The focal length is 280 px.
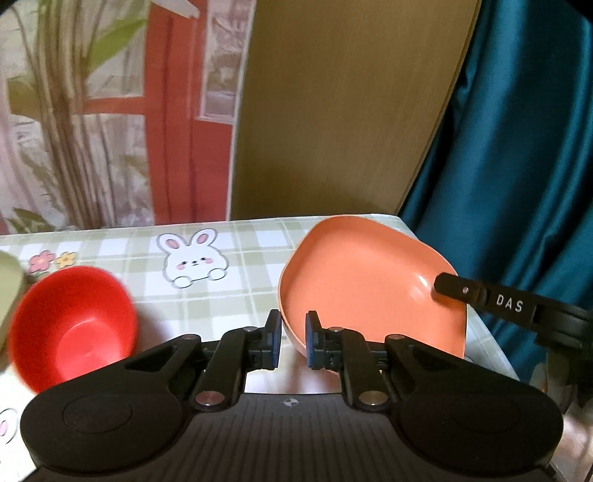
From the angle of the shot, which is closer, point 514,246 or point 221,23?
point 221,23

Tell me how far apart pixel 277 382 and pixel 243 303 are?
85 millimetres

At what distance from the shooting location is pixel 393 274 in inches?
8.85

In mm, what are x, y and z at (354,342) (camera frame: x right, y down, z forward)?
(22, 33, 92)

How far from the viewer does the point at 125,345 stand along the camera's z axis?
0.17 metres

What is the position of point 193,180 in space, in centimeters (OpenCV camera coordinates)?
(-12.2, -8.5, 32.3)

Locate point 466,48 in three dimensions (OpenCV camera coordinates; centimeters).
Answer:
(25.4, -29.0, 25.9)

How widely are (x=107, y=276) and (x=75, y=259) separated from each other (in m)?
0.12

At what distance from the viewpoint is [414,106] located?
0.34 m

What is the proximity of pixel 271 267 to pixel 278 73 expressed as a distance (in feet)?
0.80

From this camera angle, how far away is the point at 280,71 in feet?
0.99

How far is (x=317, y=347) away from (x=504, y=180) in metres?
0.39

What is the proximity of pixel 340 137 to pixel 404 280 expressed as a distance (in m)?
0.25

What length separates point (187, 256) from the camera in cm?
29.1

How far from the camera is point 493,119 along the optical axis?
0.28 m

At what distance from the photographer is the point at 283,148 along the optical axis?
1.259 feet

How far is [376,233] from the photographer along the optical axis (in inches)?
9.12

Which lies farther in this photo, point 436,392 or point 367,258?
point 367,258

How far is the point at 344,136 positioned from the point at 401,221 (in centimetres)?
17.2

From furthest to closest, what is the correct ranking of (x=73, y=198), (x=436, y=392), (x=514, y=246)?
(x=514, y=246)
(x=73, y=198)
(x=436, y=392)

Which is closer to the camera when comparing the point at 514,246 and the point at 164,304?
the point at 164,304

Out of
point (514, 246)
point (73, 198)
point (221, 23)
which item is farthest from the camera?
point (514, 246)

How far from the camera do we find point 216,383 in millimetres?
65
